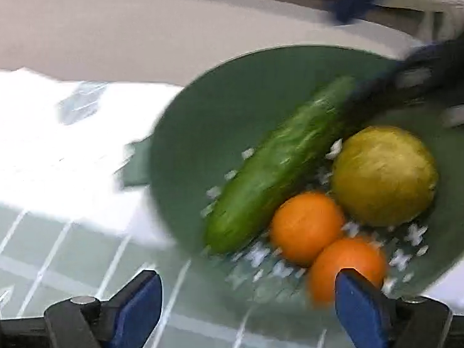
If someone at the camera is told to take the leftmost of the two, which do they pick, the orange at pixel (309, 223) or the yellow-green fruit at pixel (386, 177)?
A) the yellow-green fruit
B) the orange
B) the orange
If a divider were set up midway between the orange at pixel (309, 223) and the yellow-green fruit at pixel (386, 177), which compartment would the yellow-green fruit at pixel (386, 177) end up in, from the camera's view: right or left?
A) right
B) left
A) right
